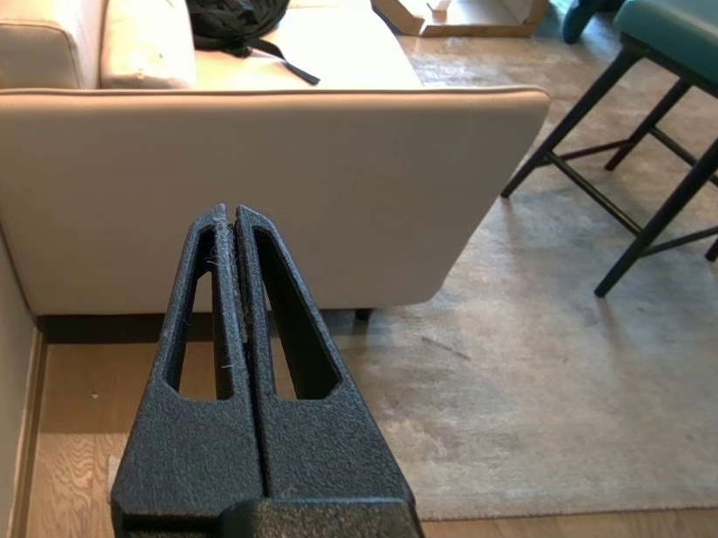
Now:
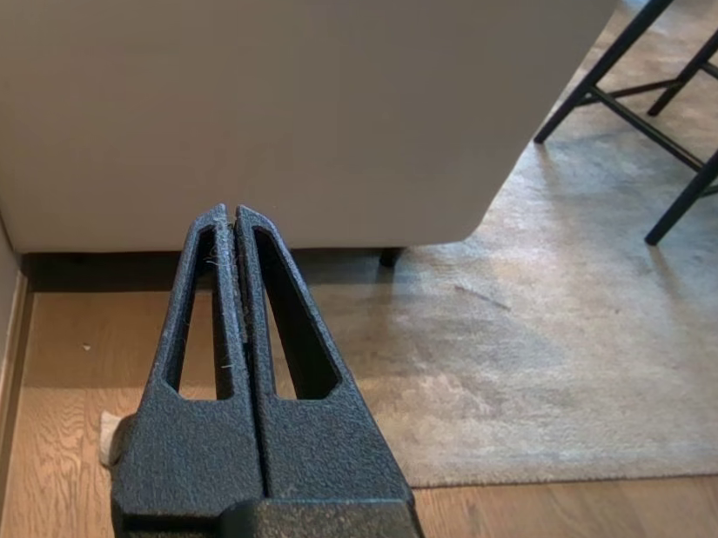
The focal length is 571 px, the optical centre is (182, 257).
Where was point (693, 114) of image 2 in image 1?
[646, 167]
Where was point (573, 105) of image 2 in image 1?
[534, 165]
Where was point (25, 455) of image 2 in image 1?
[42, 495]
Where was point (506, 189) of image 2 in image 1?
[473, 243]
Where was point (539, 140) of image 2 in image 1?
[504, 194]
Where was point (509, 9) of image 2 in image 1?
[449, 136]
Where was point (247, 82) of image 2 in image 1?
[233, 189]
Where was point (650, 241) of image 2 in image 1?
[599, 293]
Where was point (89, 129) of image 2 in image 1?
[99, 224]
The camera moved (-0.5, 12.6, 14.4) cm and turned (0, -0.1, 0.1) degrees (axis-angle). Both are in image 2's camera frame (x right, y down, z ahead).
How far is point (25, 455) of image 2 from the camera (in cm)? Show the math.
In image 1: (42, 495)
Lens distortion: small
With the camera's turn undone = (42, 495) rotated by (0, 0.1, -0.1) degrees = (43, 495)
Shift in y = 495 - 455 = 40 px
Pixels from centre = 495 - 257 = 238 px
Depth = (focal length * move down - pixels from centre * move ahead) / shift = (571 * 12.6 - 238 * 14.4) / 40 = (7194.6 - 3427.2) / 40 = 3767.4 / 40 = 94.2 cm
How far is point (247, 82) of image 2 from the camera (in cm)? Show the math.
In image 1: (233, 189)
Lens distortion: small
With the camera's turn undone = (233, 189) rotated by (0, 0.1, -0.1) degrees = (234, 189)
Shift in y = 189 - 82 = 107 px
Pixels from centre = 189 - 257 = -68 px
Depth = (focal length * move down - pixels from centre * move ahead) / shift = (571 * 12.6 - (-68) * 14.4) / 107 = (7194.6 - (-979.2)) / 107 = 8173.8 / 107 = 76.4 cm
